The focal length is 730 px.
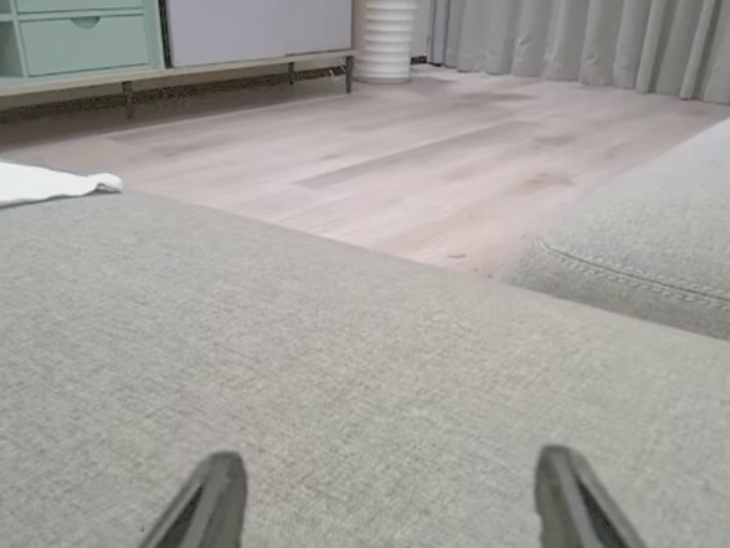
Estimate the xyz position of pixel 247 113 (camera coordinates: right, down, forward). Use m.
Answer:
(-0.411, -0.547, 2.696)

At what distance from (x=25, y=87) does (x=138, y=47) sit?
0.399 meters

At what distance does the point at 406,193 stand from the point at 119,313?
161.9cm

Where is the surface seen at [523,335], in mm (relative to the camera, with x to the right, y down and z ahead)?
(49, 19, 225)

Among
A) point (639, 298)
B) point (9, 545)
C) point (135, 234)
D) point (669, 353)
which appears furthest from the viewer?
point (639, 298)

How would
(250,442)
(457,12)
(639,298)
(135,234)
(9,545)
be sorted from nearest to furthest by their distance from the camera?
(9,545), (250,442), (135,234), (639,298), (457,12)

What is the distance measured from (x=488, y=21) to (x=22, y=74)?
249.1 cm

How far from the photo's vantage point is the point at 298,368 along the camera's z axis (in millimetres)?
193

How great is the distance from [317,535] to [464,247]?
1.357 metres

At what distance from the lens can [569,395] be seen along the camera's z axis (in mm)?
186

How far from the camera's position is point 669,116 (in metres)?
2.927

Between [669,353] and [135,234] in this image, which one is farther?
[135,234]

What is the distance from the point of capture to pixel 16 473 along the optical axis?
0.474 ft

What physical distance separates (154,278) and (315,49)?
2.792 metres

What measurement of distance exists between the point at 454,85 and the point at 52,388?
343.9 cm

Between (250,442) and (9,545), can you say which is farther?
(250,442)

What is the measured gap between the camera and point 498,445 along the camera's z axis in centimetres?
15.8

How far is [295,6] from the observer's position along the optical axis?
2.793 metres

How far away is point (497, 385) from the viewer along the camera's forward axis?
0.188 m

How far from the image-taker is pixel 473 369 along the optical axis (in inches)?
7.75

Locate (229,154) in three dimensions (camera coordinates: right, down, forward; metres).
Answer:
(-0.376, -0.321, 2.121)

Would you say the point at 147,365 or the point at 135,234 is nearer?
the point at 147,365

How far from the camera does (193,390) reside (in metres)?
0.179
